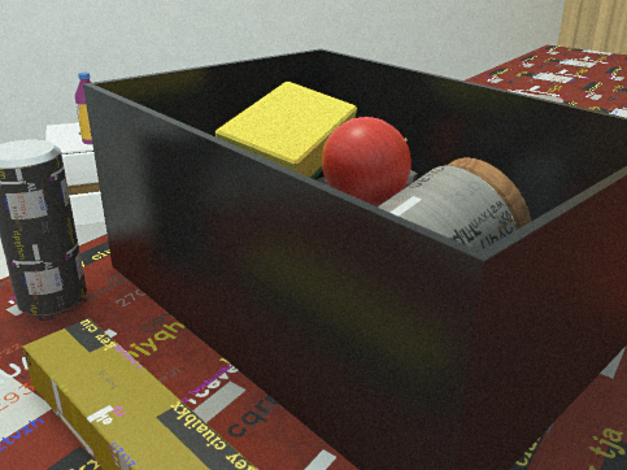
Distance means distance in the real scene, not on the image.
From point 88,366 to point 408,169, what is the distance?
0.24 metres

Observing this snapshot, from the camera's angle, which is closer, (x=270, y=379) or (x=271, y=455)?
(x=271, y=455)

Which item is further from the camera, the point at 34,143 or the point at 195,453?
the point at 34,143

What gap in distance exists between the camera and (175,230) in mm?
448

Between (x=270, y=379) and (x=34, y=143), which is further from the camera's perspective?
(x=34, y=143)

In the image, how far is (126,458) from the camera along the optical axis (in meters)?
0.33

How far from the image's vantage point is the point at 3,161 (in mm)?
439

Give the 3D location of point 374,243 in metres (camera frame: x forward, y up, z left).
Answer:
(0.289, -0.004, -0.030)

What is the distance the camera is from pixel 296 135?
461 mm

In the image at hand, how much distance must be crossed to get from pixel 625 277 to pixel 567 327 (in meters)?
0.08

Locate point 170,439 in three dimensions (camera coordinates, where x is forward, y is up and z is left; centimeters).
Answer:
(34.0, -11.2, 7.8)

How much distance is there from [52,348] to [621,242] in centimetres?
37.1

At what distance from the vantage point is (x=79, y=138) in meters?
1.79

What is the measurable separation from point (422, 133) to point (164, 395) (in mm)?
339

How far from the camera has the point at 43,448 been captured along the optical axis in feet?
1.25

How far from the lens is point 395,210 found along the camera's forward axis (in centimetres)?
35.8

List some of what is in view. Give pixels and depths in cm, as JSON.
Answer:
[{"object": "can", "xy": [35, 225], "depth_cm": 46.2}, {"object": "sponge", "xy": [288, 127], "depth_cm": 46.8}]

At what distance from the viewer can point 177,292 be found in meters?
0.48
